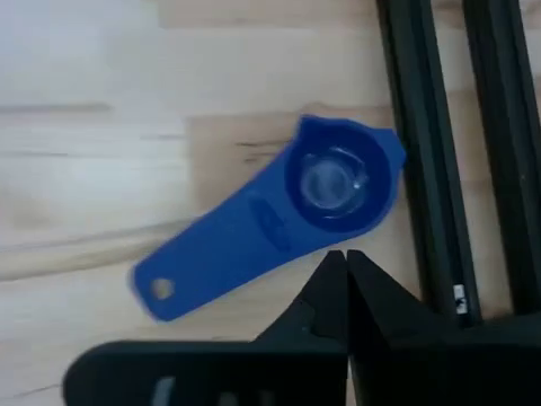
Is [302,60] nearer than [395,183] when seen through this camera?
No

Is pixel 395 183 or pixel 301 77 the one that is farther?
pixel 301 77

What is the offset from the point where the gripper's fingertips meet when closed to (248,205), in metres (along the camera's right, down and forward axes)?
(-0.031, -0.017, 0.050)

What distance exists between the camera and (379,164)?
0.541 feet

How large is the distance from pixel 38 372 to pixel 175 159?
10.7 centimetres

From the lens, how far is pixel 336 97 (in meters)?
0.187

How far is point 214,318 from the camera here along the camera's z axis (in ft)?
0.567

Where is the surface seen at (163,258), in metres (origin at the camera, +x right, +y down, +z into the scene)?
(-0.045, 0.024, 0.163)

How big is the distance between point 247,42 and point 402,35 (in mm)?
79

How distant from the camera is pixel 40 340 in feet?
0.539

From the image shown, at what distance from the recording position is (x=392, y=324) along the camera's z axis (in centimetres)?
6.2

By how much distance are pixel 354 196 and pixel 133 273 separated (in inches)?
4.16

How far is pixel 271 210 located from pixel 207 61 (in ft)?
0.266

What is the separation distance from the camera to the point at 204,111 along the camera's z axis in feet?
0.586

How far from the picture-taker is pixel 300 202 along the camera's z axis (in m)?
0.162

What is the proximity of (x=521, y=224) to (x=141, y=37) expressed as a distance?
21.0 cm

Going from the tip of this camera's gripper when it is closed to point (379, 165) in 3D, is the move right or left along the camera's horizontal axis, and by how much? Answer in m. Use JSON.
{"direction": "right", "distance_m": 0.029}

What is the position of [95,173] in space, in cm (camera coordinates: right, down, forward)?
(-7.8, -1.3, 17.1)

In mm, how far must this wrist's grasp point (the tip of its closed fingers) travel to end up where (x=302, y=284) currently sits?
75

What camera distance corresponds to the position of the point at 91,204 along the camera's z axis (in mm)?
170

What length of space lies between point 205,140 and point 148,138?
0.085 ft

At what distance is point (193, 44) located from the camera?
18.0 centimetres

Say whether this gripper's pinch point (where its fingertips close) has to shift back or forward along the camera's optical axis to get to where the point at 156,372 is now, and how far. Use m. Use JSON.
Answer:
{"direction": "back", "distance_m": 0.073}

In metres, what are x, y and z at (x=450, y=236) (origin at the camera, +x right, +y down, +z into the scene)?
(0.090, 0.017, 0.175)
